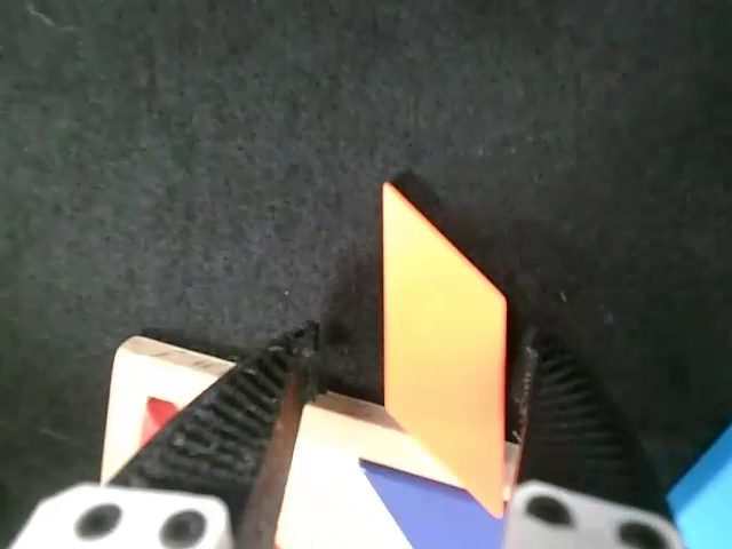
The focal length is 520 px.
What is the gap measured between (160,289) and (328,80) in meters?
0.07

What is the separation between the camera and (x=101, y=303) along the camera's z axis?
13.1 cm

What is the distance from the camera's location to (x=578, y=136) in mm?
106

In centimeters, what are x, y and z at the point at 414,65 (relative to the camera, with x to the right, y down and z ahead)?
(1.1, -4.1, 10.6)

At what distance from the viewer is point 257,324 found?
0.419 feet

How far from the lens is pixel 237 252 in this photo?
12.3 cm

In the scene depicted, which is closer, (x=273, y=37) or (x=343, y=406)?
(x=273, y=37)

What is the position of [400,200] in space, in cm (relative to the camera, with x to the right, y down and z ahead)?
(0.9, -1.4, 11.0)

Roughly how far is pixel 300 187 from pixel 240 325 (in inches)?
1.50

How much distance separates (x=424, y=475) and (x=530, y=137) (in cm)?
8.2

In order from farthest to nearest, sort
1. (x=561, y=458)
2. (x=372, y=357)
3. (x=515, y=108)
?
(x=372, y=357)
(x=515, y=108)
(x=561, y=458)

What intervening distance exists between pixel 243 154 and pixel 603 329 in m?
0.09

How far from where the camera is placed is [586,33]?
0.330 feet

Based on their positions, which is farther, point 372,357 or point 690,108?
point 372,357

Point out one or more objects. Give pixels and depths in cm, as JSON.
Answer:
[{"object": "orange parallelogram", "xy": [446, 344], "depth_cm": 11.7}]

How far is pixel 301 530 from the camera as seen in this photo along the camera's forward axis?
0.460 feet

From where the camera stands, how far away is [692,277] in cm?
11.1

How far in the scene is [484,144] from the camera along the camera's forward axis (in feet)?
0.36
